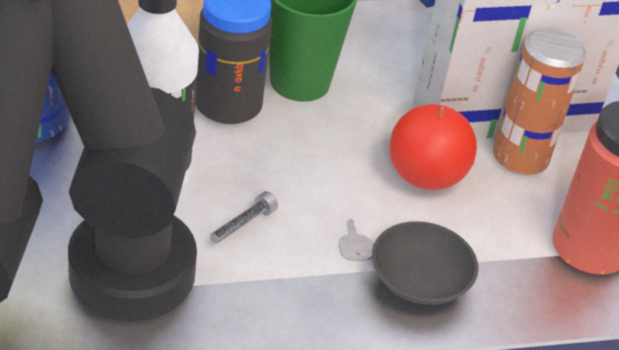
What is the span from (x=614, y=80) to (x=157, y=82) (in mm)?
509

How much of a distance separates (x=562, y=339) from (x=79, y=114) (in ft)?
1.397

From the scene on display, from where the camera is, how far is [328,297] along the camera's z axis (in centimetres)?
98.8

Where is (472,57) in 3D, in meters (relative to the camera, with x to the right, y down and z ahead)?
(0.142, -0.103, 1.072)

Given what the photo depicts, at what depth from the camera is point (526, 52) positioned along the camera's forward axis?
40.95 inches

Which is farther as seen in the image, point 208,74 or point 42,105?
point 208,74

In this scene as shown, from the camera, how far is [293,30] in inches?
43.01

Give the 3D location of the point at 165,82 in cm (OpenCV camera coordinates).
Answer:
(-11.3, -7.2, 96.2)

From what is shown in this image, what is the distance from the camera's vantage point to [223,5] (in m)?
1.051

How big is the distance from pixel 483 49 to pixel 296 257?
24.6 cm

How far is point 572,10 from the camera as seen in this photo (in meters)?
1.060

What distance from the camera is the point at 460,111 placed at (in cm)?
111.6

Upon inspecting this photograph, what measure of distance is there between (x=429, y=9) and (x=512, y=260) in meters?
0.353

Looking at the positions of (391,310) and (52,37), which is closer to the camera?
(52,37)

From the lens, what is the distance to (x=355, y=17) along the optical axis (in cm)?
126.4

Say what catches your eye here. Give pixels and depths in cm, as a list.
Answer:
- key [355,245]: 102.8 cm
- bowl [425,262]: 102.1 cm

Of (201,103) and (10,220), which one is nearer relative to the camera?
(10,220)

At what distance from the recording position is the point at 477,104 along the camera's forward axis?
1115 millimetres
